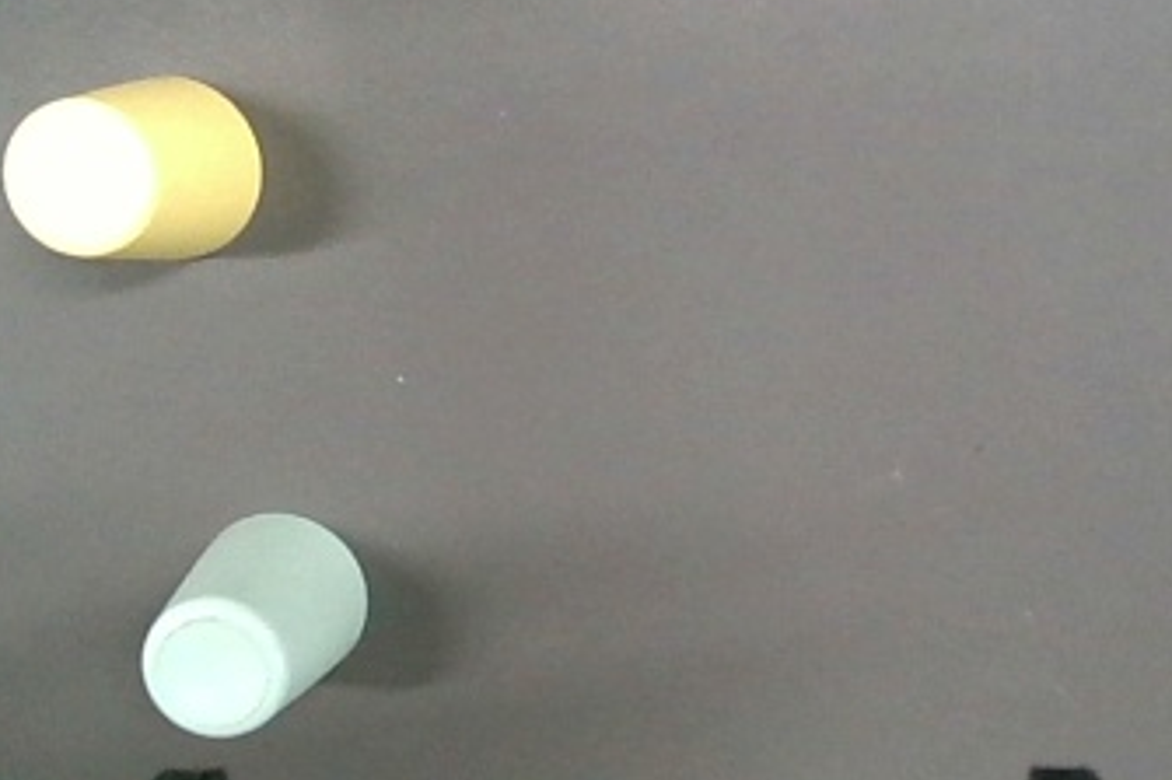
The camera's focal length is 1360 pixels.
[INFO] longest extent of the yellow cup: 4 in
